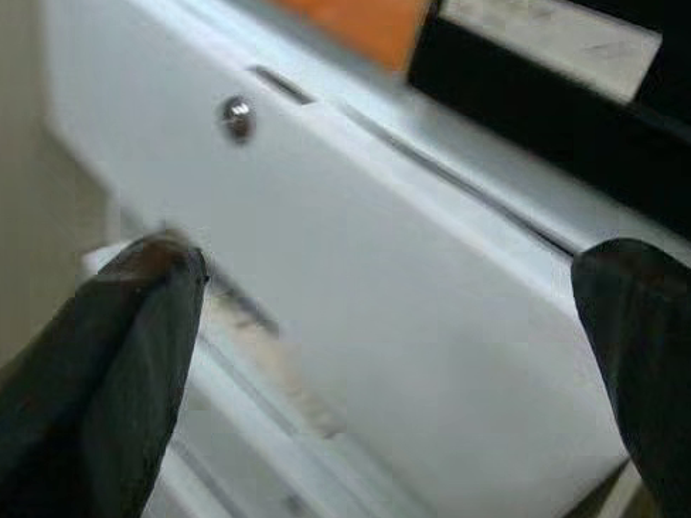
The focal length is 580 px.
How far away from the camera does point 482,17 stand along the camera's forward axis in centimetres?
17.0

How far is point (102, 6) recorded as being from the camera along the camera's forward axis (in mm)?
285

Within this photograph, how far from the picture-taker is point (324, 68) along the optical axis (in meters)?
0.229

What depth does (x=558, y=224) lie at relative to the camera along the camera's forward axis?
19.2 cm

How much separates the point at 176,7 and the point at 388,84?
0.117m

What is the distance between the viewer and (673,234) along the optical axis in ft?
0.540

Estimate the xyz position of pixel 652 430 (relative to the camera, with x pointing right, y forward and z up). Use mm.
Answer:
(42, 81, -24)

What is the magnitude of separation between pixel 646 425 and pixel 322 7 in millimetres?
182

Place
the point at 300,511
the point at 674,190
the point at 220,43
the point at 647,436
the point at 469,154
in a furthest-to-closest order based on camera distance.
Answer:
the point at 300,511, the point at 220,43, the point at 469,154, the point at 674,190, the point at 647,436

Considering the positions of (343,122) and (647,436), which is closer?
(647,436)

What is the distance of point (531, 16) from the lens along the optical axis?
161 mm

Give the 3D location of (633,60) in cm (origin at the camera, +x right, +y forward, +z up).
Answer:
(7.7, 14.9, 5.3)

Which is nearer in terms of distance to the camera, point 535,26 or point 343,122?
point 535,26

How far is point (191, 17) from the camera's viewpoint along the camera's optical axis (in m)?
0.257

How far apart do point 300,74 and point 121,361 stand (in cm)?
19.0

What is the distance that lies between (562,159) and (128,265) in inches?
5.48

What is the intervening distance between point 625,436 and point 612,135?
0.334 feet

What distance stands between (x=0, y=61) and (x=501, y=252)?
34.8 cm

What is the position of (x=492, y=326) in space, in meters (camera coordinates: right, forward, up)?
(0.050, 0.198, -0.023)

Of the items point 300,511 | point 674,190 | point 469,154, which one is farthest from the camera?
point 300,511

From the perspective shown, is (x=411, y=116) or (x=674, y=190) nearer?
(x=674, y=190)

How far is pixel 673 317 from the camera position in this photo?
7.2 cm

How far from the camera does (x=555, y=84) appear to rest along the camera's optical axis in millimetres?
165
